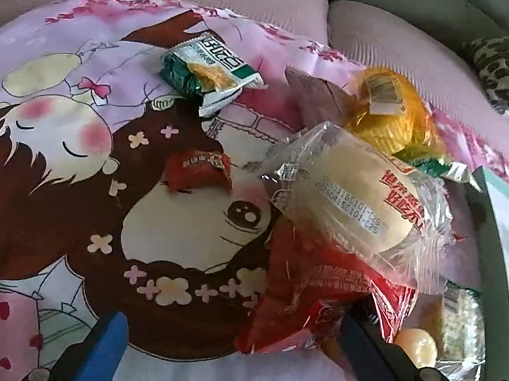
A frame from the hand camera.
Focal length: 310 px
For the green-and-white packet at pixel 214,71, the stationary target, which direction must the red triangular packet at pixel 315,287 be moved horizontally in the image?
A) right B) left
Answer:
B
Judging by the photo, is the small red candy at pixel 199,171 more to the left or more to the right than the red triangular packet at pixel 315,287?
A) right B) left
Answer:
B
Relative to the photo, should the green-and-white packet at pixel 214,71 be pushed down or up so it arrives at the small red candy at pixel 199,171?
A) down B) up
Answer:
A
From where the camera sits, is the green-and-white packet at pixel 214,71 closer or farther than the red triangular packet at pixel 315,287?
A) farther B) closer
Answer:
A
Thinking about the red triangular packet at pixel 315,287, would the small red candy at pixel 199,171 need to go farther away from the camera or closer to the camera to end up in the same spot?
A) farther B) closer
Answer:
B
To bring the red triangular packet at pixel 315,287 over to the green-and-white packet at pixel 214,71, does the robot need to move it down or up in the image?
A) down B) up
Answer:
B
